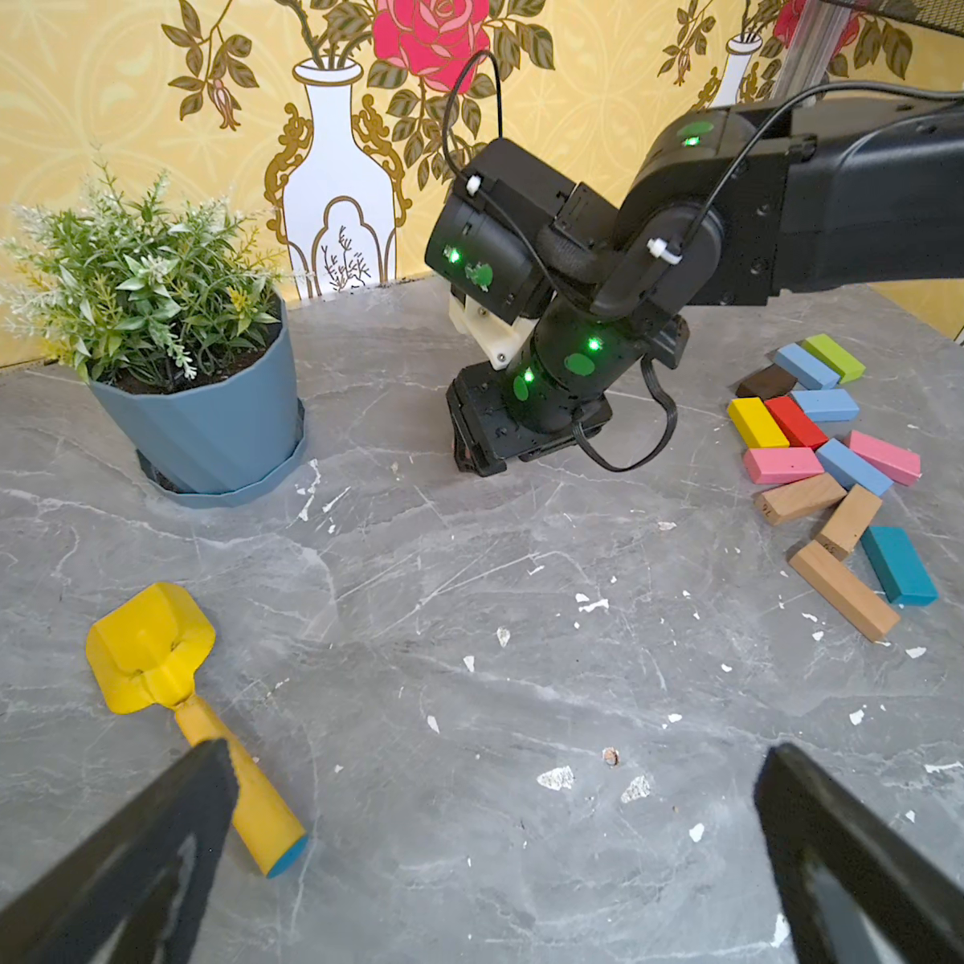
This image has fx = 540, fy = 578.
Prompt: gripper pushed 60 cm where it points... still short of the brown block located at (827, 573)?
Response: no

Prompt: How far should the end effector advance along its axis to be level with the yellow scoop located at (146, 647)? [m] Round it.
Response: approx. 0.19 m

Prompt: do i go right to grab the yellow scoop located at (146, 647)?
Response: no

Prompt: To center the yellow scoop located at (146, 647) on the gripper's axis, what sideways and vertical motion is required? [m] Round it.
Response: 0.21 m left, then 0.16 m down

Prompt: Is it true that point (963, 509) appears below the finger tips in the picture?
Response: no

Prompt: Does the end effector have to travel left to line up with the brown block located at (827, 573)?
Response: no

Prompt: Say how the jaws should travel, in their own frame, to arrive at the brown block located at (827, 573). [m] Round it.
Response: 0.26 m right, then 0.17 m down, then 0.27 m forward

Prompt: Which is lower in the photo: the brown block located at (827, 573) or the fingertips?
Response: the fingertips

